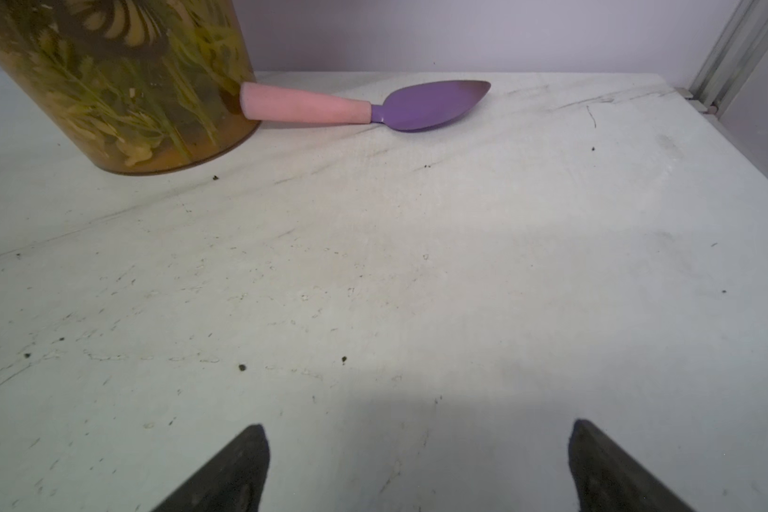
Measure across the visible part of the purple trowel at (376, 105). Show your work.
Real size ≈ 19.4 cm
Edges: (242, 107), (474, 105)
Size in the image = √((474 - 242)² + (107 - 105)²) = 232 px
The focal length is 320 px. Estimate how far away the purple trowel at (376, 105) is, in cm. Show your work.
Distance = focal length × real size / size in the image = 320 × 19.4 / 232 = 26.8 cm
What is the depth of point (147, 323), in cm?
16.6
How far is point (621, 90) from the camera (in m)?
0.336
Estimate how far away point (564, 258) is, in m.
0.196
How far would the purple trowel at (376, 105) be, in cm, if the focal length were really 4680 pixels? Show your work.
Distance = focal length × real size / size in the image = 4680 × 19.4 / 232 = 391.3 cm
